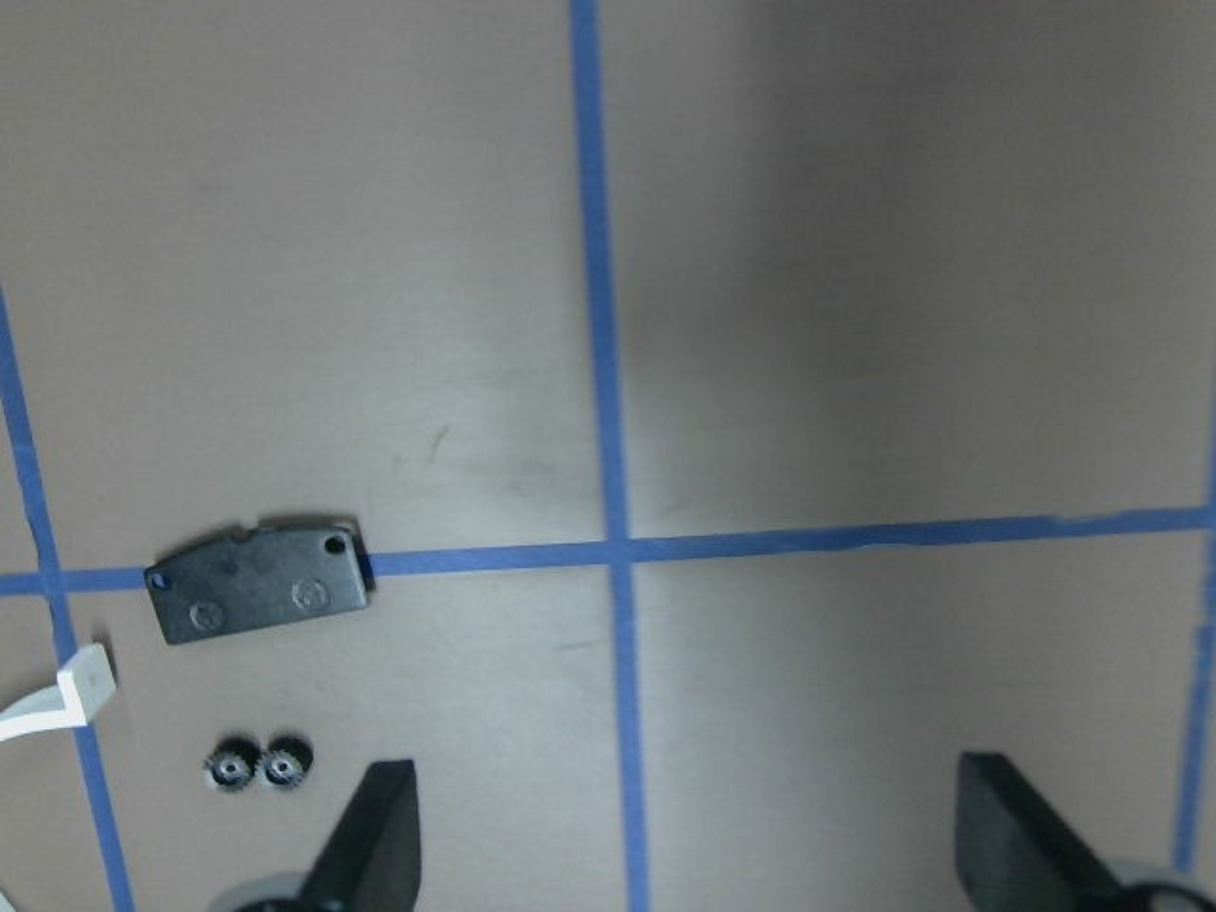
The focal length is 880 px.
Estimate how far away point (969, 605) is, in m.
0.37
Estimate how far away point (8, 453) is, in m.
0.37
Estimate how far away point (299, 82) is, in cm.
33.4
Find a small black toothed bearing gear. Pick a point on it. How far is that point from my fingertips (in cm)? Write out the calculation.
Where the fingertips would meet: pixel (681, 774), depth: about 16.0 cm
Small black toothed bearing gear: pixel (230, 768), depth: about 39.5 cm
Forward = object depth - fingertip depth = 39.5 - 16.0 = 23.5 cm
Right of the fingertips: about -18.5 cm
Down from the fingertips: about 8.3 cm
Total distance = sqrt(forward^2 + right^2 + down^2) = sqrt(23.5^2 + (-18.5)^2 + 8.3^2) = 31.0 cm
